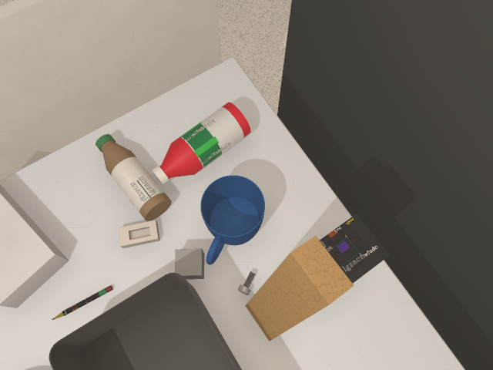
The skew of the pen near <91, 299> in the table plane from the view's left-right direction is 29°.
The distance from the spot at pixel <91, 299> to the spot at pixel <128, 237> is 10.8 centimetres.
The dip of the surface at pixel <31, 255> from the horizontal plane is 0°.
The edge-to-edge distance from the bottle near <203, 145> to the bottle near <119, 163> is 0.5 centimetres.
